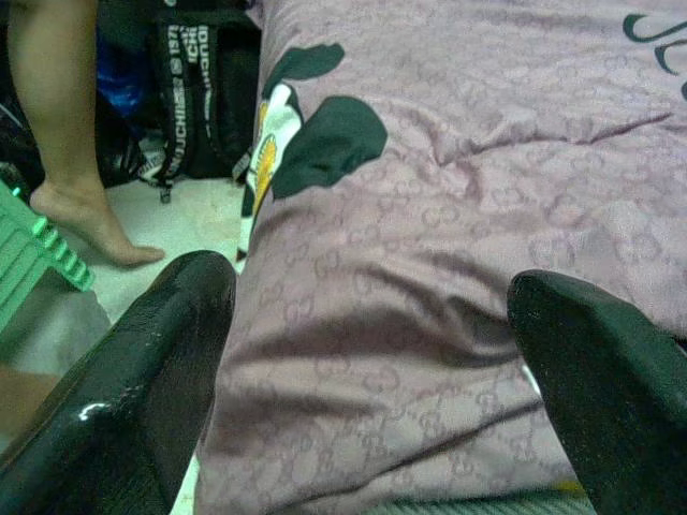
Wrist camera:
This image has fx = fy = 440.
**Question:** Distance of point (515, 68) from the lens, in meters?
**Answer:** Point (515, 68) sits 0.358 meters from the camera.

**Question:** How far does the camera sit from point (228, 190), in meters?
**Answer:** From the viewpoint of this photo, point (228, 190) is 1.052 meters away.

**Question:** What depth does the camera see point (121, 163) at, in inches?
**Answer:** Relative to the camera, point (121, 163) sits at a depth of 42.9 inches.

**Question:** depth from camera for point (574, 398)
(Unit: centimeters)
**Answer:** Point (574, 398) lies at roughly 7.6 centimeters from the camera.

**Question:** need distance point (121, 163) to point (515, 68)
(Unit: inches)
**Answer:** Point (121, 163) and point (515, 68) sit about 39.9 inches from each other.

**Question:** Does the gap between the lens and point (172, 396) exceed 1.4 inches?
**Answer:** yes

